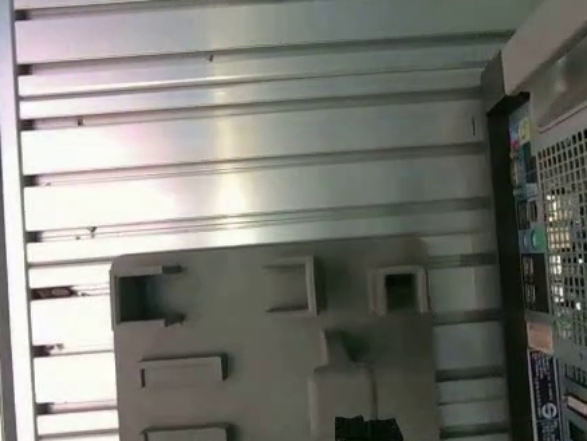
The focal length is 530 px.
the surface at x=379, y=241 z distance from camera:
361mm.
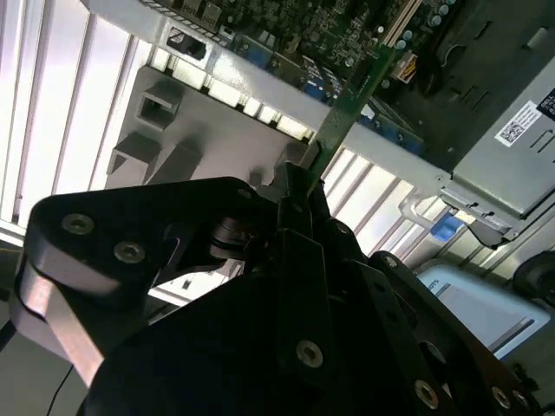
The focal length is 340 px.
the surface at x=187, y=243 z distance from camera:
97mm.
